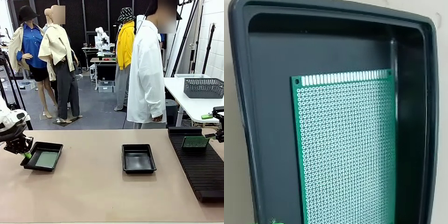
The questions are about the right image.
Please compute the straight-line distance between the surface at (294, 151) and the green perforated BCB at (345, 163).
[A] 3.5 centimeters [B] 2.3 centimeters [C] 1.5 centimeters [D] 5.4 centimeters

A

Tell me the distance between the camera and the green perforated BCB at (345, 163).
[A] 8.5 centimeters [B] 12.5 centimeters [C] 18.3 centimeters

C

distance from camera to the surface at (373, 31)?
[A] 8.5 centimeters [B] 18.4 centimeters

B

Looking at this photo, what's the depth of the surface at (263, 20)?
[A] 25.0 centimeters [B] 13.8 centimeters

B

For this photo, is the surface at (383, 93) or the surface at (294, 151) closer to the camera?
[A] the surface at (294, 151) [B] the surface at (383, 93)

A

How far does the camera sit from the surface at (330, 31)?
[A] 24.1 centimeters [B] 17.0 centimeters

B

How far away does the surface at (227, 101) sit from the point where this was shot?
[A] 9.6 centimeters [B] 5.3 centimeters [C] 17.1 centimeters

C

